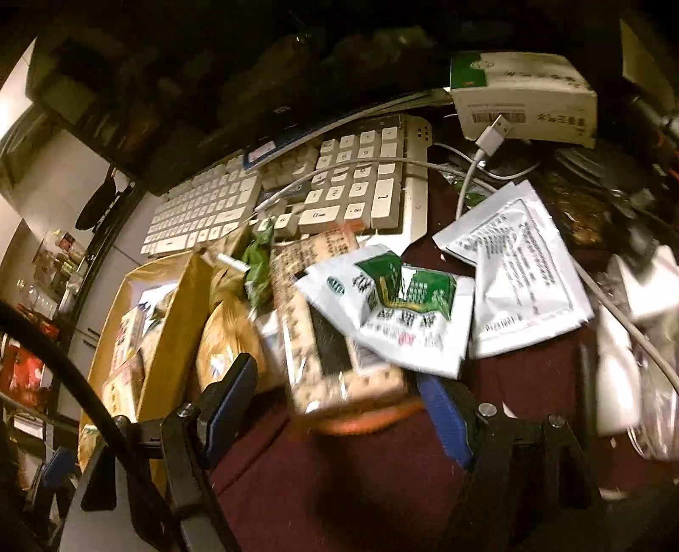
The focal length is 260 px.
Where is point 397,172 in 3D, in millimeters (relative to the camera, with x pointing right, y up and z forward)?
(42, 80, 165)

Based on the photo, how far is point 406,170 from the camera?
17.3 cm

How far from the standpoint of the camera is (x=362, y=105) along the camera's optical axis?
196 mm

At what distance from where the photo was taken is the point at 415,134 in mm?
178

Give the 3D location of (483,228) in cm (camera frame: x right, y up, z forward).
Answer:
(7.7, 3.1, 11.9)

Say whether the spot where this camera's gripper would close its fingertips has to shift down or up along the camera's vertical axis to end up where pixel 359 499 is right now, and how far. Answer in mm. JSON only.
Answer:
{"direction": "down", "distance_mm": 72}

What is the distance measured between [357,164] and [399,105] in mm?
81

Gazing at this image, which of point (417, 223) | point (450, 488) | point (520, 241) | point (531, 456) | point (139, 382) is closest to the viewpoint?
point (531, 456)

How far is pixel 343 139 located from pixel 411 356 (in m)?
0.184

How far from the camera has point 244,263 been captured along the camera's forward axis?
0.170 m

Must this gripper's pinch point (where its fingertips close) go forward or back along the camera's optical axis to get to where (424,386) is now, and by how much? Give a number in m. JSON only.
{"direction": "back", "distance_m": 0.032}

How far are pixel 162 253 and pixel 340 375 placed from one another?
12.64 inches

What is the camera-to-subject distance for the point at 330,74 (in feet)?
0.570

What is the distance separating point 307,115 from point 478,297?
232 millimetres

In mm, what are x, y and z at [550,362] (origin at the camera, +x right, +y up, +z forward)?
(105, -37, 92)

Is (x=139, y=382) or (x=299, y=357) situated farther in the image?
(x=139, y=382)

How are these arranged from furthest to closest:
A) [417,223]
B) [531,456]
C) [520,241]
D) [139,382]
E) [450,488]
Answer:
[139,382] > [417,223] > [520,241] > [450,488] > [531,456]

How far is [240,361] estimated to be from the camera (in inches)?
3.95

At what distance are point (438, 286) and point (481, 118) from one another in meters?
0.115

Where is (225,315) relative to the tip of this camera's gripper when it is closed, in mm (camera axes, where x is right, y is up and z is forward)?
(-68, 20, 18)

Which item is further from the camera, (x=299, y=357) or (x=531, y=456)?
(x=299, y=357)

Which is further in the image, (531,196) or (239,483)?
(239,483)

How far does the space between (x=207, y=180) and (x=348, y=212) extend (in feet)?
0.785

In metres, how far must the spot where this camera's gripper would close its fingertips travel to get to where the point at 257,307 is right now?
0.062

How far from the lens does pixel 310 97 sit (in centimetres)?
20.2

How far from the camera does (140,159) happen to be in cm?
29.5

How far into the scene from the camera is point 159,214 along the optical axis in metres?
0.359
